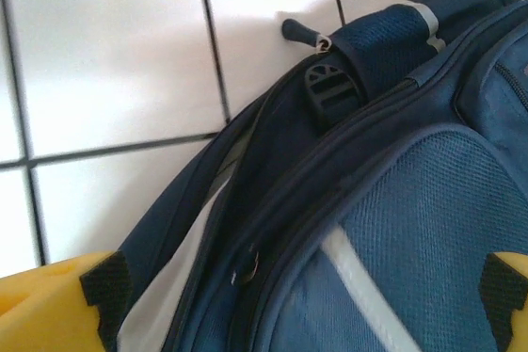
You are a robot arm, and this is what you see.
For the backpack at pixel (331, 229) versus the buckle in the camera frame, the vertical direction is down.
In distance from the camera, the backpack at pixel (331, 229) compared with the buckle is closer.
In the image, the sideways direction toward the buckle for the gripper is right.
